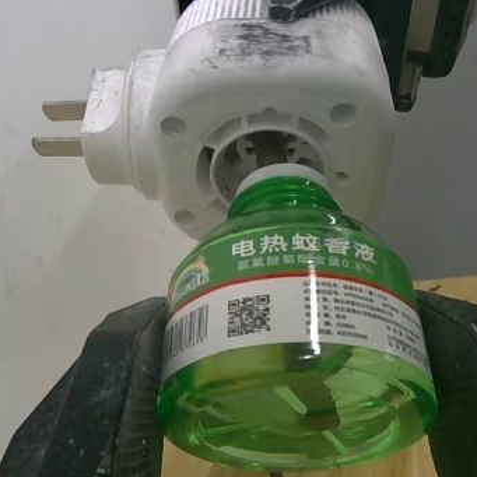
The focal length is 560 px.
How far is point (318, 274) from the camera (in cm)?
7.5
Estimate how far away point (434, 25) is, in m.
0.13
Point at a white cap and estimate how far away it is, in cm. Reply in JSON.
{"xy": [276, 169], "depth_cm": 9.4}
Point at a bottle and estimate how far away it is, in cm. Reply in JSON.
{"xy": [297, 368], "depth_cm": 6.9}
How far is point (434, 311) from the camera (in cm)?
8.4
